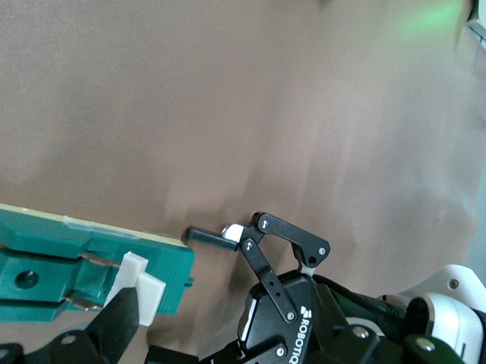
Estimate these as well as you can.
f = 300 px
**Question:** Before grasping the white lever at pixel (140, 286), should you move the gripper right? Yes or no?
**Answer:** No

